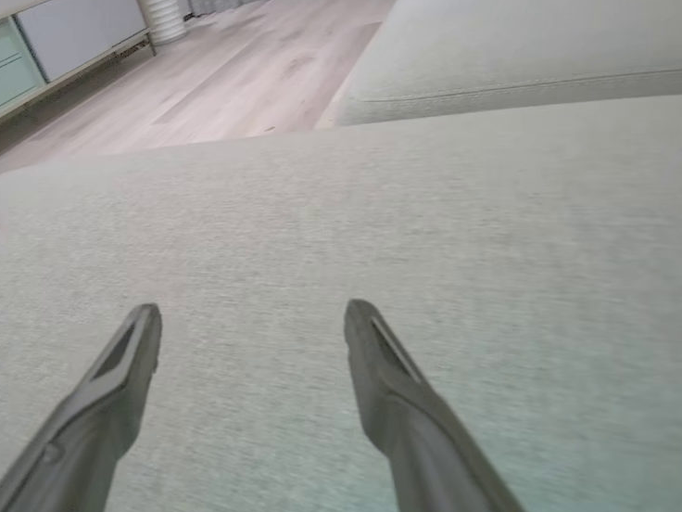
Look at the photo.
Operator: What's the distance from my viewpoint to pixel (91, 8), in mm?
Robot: 2260
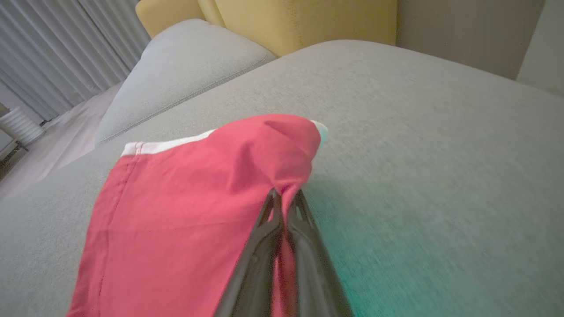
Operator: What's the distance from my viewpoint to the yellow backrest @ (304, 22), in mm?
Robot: 492
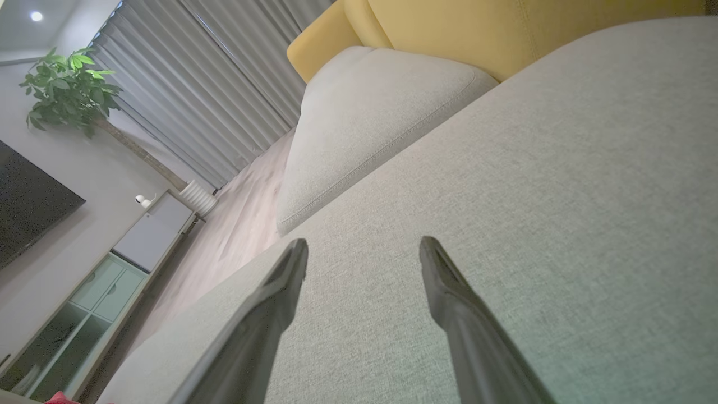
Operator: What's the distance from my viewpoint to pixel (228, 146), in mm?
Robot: 3622
